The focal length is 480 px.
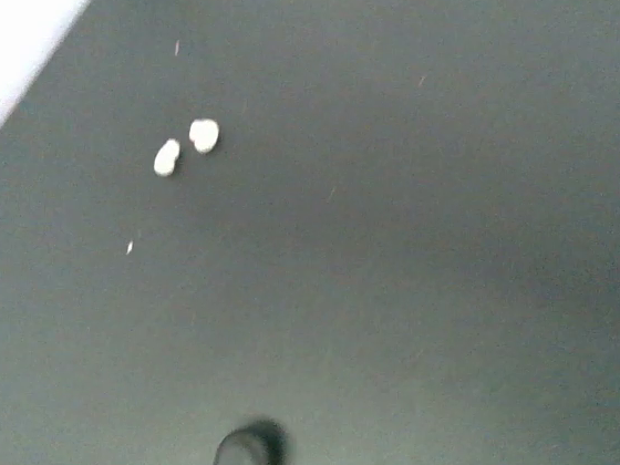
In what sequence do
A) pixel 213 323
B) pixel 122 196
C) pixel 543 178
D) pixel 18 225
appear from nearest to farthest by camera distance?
pixel 543 178, pixel 213 323, pixel 122 196, pixel 18 225

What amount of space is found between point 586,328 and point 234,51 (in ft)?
1.26

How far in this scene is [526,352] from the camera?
0.28 meters

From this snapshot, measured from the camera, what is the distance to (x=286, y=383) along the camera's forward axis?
12.50 inches

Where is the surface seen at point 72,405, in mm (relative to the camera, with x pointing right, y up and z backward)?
(-183, -133, -363)

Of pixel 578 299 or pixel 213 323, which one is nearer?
pixel 578 299

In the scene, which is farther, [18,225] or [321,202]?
[18,225]

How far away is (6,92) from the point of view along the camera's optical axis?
0.60m

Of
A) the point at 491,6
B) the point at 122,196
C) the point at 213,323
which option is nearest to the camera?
the point at 213,323

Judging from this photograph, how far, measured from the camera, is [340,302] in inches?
12.94

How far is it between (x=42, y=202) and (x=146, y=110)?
0.14 m

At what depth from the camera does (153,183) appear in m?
0.43

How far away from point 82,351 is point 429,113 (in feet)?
1.09

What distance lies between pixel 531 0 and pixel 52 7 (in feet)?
1.88

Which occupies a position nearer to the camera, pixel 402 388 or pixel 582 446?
pixel 582 446

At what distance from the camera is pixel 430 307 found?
1.010 feet

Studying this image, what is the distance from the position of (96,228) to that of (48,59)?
0.28m

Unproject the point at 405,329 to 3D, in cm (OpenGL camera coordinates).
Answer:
(6.1, -6.2, -30.7)

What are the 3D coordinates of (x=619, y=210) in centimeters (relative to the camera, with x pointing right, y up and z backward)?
(19.1, 1.3, -29.6)

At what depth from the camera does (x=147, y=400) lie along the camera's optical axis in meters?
0.34

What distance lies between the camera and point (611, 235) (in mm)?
291

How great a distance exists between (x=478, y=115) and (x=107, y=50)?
16.51 inches

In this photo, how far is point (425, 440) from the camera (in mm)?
277
